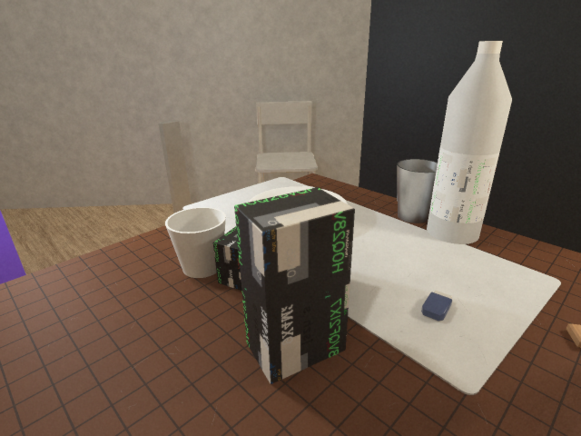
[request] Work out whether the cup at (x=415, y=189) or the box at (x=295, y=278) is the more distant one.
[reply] The cup is farther.
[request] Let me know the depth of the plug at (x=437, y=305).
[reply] Roughly 46.0 centimeters.
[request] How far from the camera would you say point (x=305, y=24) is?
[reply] Roughly 261.8 centimeters from the viewpoint.
